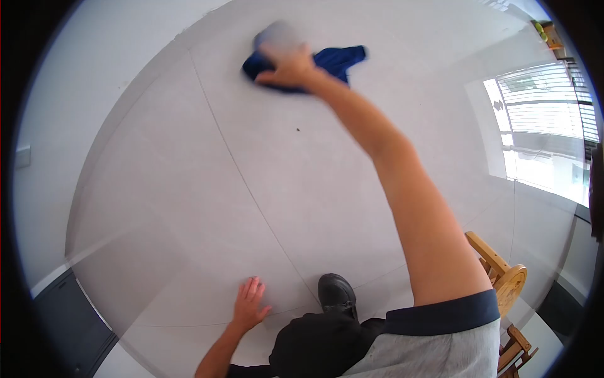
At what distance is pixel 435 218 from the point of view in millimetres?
151

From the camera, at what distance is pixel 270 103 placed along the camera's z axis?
1.219 ft

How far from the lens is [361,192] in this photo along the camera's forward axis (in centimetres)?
41.7

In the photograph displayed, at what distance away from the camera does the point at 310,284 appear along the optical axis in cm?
46.1

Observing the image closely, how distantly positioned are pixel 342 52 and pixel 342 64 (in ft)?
0.108

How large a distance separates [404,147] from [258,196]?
31.7 cm

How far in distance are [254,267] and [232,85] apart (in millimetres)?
445

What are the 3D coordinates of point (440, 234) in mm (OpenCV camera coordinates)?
(119, 38, 141)

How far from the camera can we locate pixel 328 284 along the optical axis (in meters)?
0.424

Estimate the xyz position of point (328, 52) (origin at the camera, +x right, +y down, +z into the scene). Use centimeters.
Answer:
(4.2, -29.4, 32.6)

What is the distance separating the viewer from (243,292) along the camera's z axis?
43.1 centimetres

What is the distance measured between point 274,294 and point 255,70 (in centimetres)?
54.3

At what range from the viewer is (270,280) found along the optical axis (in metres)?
0.459

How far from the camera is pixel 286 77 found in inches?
11.90

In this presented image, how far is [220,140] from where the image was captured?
15.41 inches

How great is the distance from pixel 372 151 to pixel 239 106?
300mm

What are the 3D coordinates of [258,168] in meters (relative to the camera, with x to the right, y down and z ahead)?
(-0.109, -0.051, 0.403)
